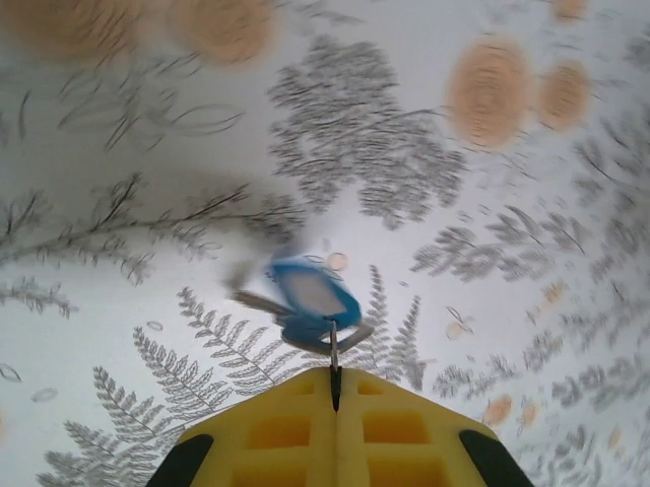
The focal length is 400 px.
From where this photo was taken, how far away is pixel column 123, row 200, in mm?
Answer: Depth: 120 mm.
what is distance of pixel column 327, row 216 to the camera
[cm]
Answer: Roughly 14.7 cm.
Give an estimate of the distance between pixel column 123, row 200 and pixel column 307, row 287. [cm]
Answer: About 6.9 cm apart.
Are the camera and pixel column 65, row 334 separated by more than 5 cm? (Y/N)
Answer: Y
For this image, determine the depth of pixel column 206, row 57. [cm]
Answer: The depth is 11.8 cm.
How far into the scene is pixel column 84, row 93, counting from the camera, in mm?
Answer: 109 mm from the camera.
